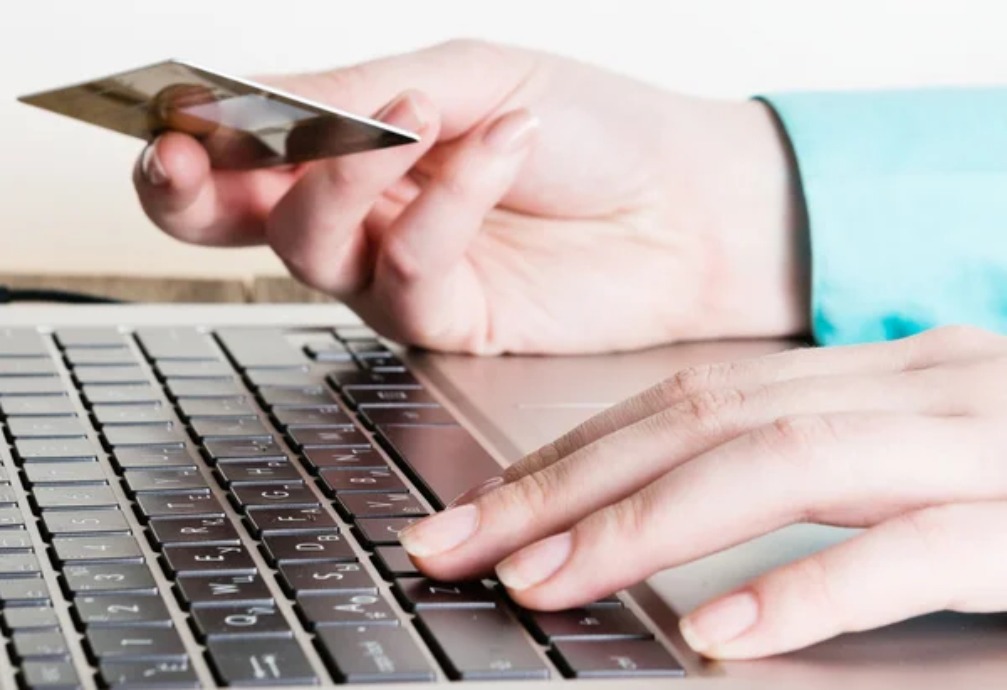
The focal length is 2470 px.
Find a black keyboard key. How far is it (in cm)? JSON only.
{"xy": [480, 645], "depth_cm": 39.6}
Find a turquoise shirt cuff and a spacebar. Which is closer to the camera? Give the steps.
Turquoise shirt cuff: pixel (903, 209), depth ≈ 62.5 cm
Spacebar: pixel (440, 459), depth ≈ 48.8 cm
Comparison: 48.8 < 62.5
Closer: spacebar
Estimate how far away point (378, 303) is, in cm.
58.2
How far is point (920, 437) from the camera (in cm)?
42.6
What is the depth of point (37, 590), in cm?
40.4
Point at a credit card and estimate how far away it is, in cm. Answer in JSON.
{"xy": [220, 115], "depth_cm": 53.3}
